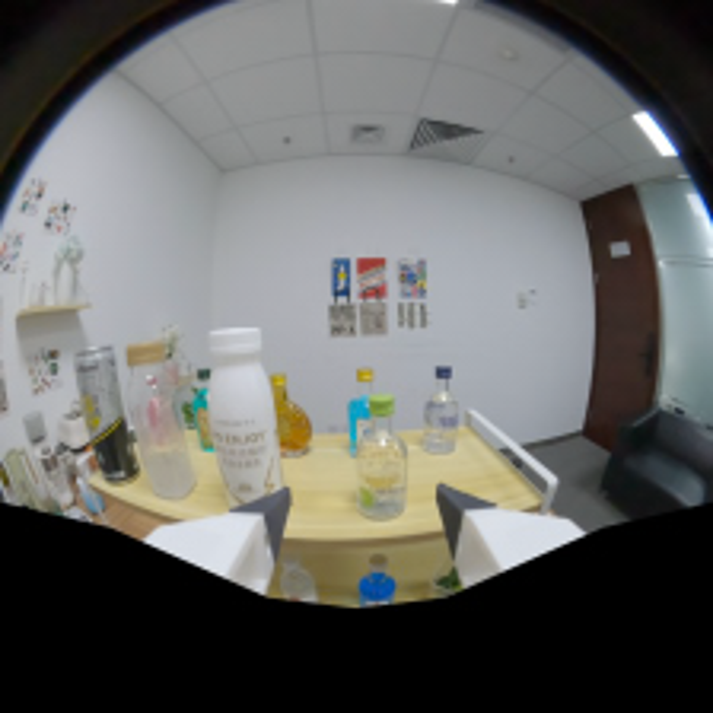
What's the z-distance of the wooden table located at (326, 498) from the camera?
0.22 meters
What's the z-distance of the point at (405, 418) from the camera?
2.09 meters
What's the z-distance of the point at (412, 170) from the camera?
1.82 meters
